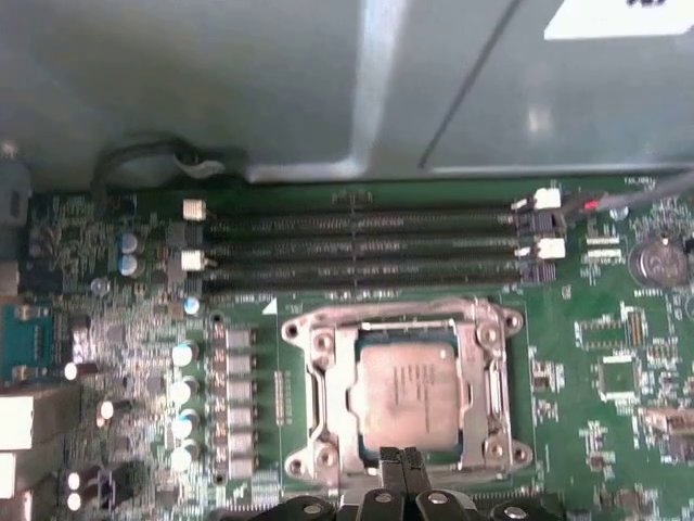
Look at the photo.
- depth from camera for the surface at (x=482, y=281)
A) 18 centimetres
B) 10 centimetres
- A) 18 centimetres
- Can you tell if the surface at (x=341, y=302) is more than 10 centimetres away from the camera?
A) Yes
B) No
- A) Yes
- Please verify whether the lens is less than 40 centimetres from the surface at (x=460, y=337).
A) Yes
B) No
- A) Yes
- What's the camera's distance to the surface at (x=426, y=164)?
A) 6 centimetres
B) 18 centimetres
C) 29 centimetres
D) 11 centimetres
- B) 18 centimetres
- In this picture, how far from the camera is the surface at (x=488, y=433)?
A) 35 centimetres
B) 9 centimetres
C) 5 centimetres
D) 18 centimetres
- D) 18 centimetres
- What is the distance between the camera and the surface at (x=581, y=342)?
A) 19 centimetres
B) 12 centimetres
- A) 19 centimetres
- Along the viewing direction, how far away is the surface at (x=611, y=492)?
A) 18 centimetres
B) 36 centimetres
- A) 18 centimetres
